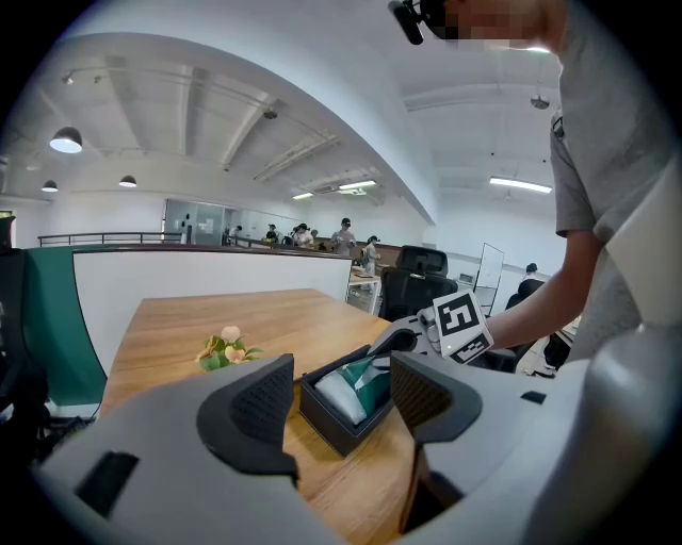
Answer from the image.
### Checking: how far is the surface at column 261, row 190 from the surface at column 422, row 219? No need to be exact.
591 centimetres

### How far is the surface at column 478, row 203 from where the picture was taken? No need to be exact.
318 centimetres

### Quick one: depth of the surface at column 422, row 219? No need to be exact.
420 centimetres

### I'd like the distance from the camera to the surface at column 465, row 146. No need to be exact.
214 centimetres

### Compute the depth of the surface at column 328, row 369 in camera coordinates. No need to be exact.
28 centimetres

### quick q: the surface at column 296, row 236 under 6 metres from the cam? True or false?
true

